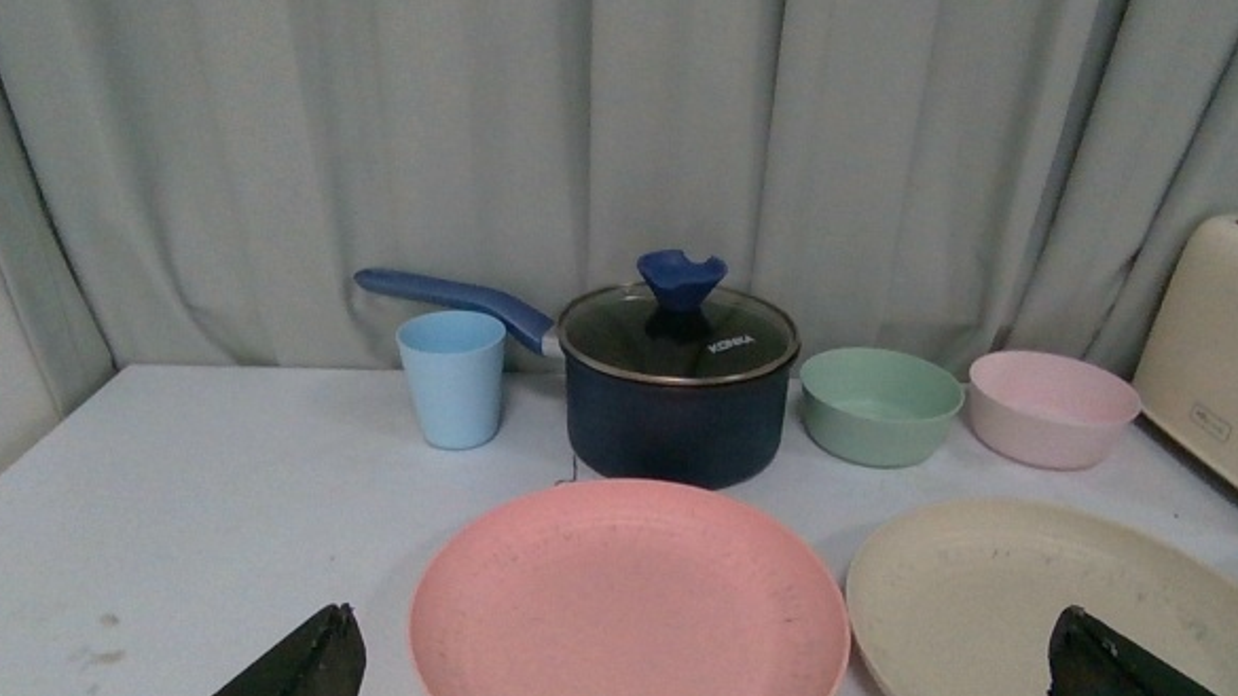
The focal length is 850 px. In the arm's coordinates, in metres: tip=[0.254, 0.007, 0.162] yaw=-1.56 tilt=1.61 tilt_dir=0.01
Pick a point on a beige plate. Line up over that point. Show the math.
Beige plate: at (972, 625)
Where the gripper would land: below the image
Offset right in the image ≈ 0.199 m
Offset up in the image ≈ 0.279 m
Image right, in the arm's axes = (cos(yaw), sin(yaw)) = (cos(-1.56), sin(-1.56)) = (0.011, -1.000)
Image up, in the arm's axes = (-sin(yaw), cos(yaw)) = (1.000, 0.011)
Move = offset right · image right + offset up · image up = 0.199 · (0.011, -1.000) + 0.279 · (1.000, 0.011) = (0.281, -0.196) m
Goal = tip + move = (0.254, 0.007) + (0.281, -0.196) = (0.535, -0.189) m
Distance to move = √(0.281² + (-0.196)²) = 0.343 m
Lined up before the move (within 0.02 m)? 0.343 ≥ 0.02, so no
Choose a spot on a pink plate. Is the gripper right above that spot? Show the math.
Pink plate: at (629, 631)
Where the gripper would land: below the image
Offset right in the image ≈ 0.011 m
Offset up in the image ≈ 0.278 m
Image right, in the arm's axes = (cos(yaw), sin(yaw)) = (cos(-1.56), sin(-1.56)) = (0.011, -1.000)
Image up, in the arm's axes = (-sin(yaw), cos(yaw)) = (1.000, 0.011)
Move = offset right · image right + offset up · image up = 0.011 · (0.011, -1.000) + 0.278 · (1.000, 0.011) = (0.278, -0.008) m
Goal = tip + move = (0.254, 0.007) + (0.278, -0.008) = (0.532, -0.001) m
Distance to move = √(0.278² + (-0.008)²) = 0.278 m
Lined up (within 0.02 m)? 0.278 ≥ 0.02, so no
